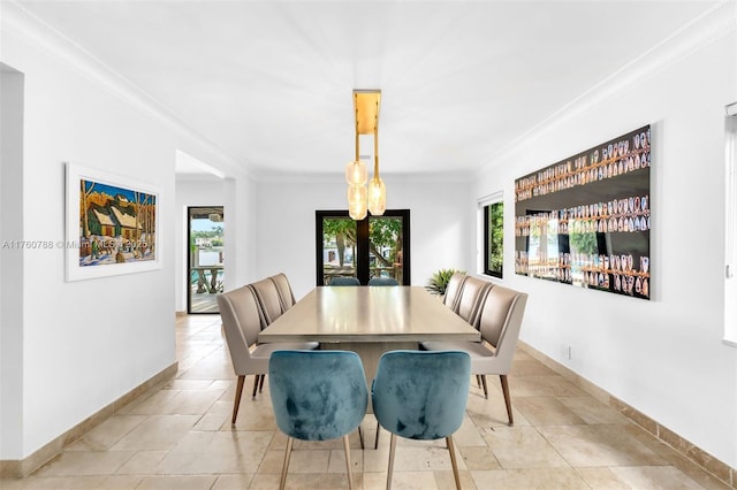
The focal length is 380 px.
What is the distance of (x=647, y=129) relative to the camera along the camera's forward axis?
7.89 ft

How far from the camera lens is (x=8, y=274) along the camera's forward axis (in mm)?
1985

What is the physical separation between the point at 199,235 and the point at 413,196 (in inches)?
148

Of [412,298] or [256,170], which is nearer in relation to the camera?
[412,298]

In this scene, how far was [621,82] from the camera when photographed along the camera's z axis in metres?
2.61

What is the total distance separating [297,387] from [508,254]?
12.5 feet

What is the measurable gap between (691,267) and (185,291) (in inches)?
260

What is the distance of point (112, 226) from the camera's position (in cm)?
266

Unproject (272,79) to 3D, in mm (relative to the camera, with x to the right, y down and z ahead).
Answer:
(-670, -1151, 2613)

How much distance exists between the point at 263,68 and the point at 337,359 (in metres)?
1.93

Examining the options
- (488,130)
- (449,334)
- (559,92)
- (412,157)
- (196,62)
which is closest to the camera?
(449,334)

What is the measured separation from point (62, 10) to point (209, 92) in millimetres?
1013

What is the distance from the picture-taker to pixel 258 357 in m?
2.54

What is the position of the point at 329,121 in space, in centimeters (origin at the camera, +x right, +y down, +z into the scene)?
(-36, -114, 346)

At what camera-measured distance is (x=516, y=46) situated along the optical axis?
7.20 feet

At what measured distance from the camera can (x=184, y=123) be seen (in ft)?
11.6

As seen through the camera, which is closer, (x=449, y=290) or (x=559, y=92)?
(x=559, y=92)

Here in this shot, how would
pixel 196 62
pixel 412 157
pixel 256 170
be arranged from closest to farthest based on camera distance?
pixel 196 62, pixel 412 157, pixel 256 170

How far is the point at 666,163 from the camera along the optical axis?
2.30 meters

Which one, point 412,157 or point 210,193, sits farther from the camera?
point 210,193

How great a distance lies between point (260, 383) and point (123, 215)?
170cm

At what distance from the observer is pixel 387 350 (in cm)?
247

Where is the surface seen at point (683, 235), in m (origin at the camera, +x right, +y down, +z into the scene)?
(1.82, -0.06, 2.17)
